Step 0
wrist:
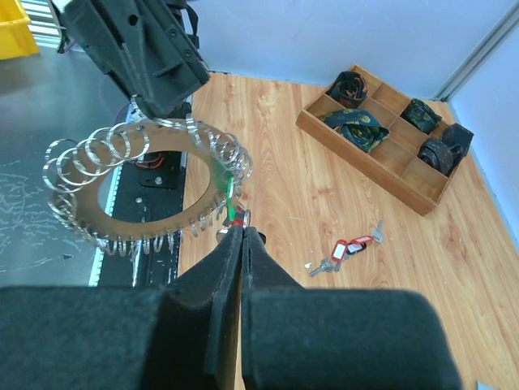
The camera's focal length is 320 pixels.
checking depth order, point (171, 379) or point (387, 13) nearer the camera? Point (171, 379)
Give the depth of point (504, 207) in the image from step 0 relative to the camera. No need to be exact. 0.73 m
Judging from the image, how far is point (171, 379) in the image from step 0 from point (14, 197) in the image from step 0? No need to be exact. 0.63 m
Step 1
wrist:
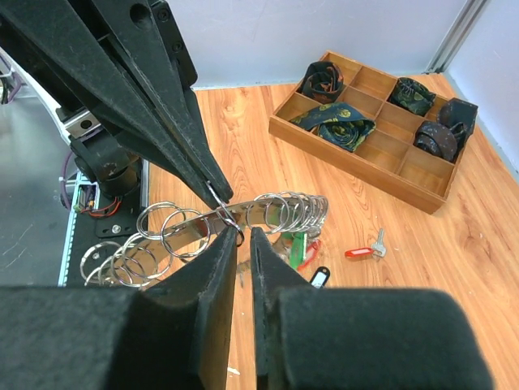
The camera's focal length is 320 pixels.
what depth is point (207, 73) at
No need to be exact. 0.75 m
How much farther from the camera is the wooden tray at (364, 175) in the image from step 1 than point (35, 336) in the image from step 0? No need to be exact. 0.56 m
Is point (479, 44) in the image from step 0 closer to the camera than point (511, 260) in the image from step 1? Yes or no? No
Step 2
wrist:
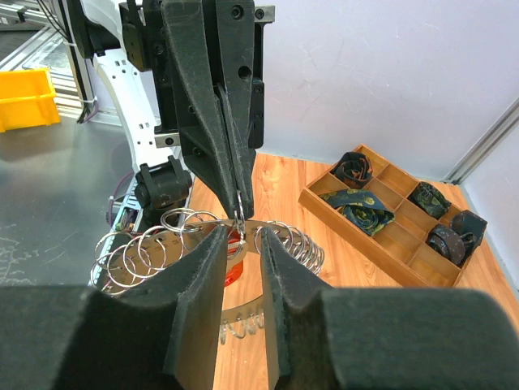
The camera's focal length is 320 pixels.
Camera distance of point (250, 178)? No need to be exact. 0.17 m
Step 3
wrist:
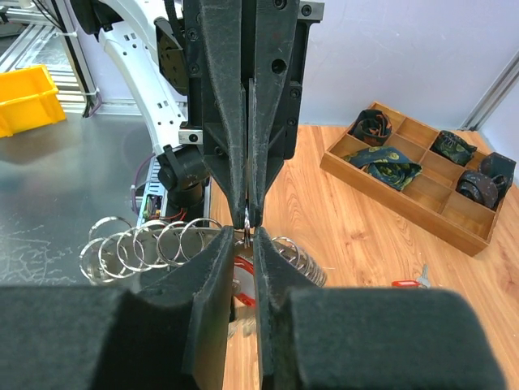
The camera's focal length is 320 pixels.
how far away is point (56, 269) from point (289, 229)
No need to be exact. 0.40 m
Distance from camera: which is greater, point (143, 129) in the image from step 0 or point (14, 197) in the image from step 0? Point (14, 197) in the image from step 0
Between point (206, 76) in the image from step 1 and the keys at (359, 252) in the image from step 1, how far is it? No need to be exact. 0.54 m
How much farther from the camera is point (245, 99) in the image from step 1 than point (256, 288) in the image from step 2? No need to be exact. 0.13 m
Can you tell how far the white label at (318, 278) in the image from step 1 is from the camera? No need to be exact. 0.49 m
